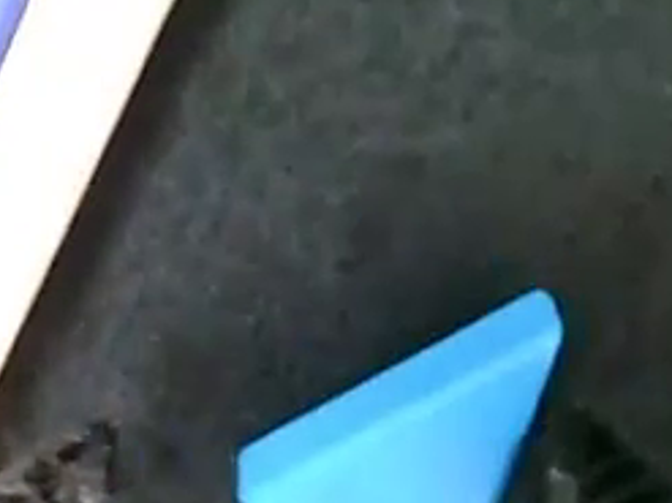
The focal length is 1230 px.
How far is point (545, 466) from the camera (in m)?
0.12
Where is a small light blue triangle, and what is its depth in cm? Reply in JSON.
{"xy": [409, 477], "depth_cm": 12.1}
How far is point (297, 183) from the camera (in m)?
0.11
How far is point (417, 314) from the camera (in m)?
0.12
